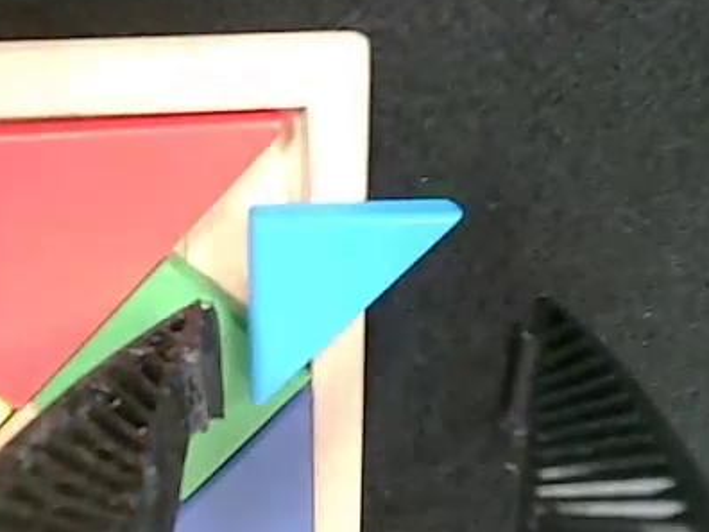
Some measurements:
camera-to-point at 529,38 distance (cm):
15.0
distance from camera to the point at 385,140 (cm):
15.2
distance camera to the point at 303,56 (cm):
13.8
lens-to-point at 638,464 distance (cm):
9.6
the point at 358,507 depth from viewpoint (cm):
17.8
